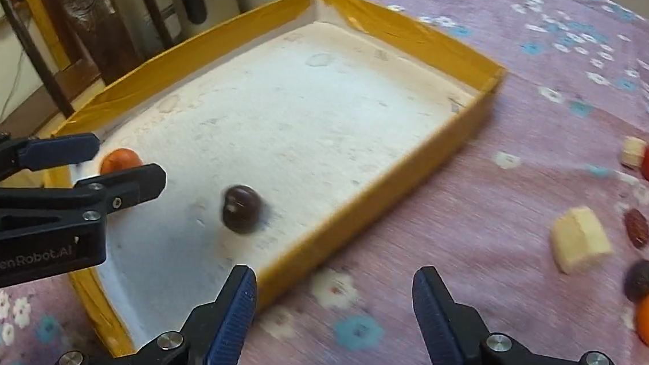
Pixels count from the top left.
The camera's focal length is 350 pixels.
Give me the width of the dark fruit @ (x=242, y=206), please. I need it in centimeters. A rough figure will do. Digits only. 2
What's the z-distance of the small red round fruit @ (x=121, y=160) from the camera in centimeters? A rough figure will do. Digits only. 22
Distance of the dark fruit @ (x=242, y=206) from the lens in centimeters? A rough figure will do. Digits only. 20
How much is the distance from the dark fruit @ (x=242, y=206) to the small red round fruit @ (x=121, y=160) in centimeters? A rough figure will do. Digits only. 10
